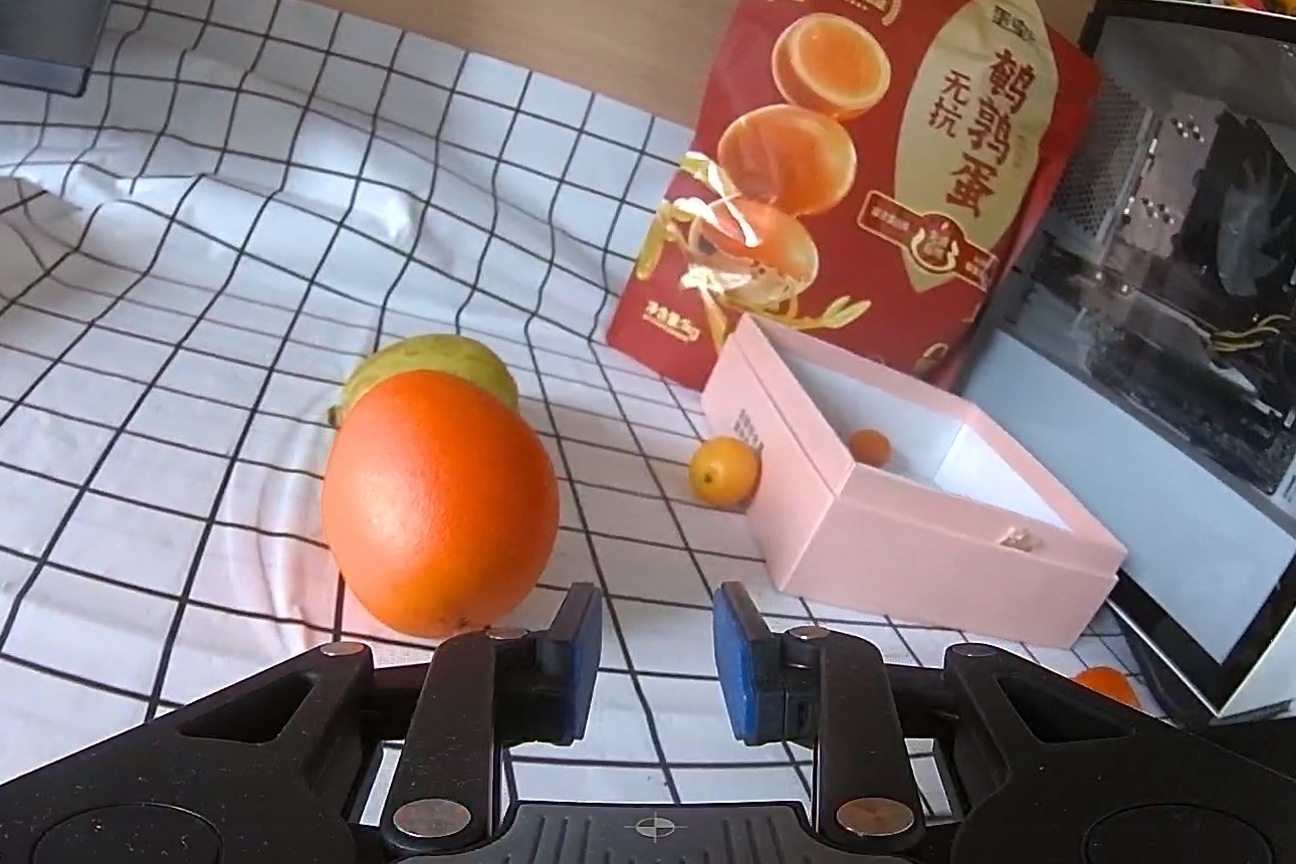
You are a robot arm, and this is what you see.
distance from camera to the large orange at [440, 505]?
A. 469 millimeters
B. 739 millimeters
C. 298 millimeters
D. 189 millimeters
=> D. 189 millimeters
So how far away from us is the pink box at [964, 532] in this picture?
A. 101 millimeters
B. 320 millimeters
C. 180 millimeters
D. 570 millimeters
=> B. 320 millimeters
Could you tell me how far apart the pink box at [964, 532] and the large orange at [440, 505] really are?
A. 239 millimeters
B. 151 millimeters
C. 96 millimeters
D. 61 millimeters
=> A. 239 millimeters
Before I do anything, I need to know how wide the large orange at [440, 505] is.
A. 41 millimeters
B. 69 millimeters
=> B. 69 millimeters
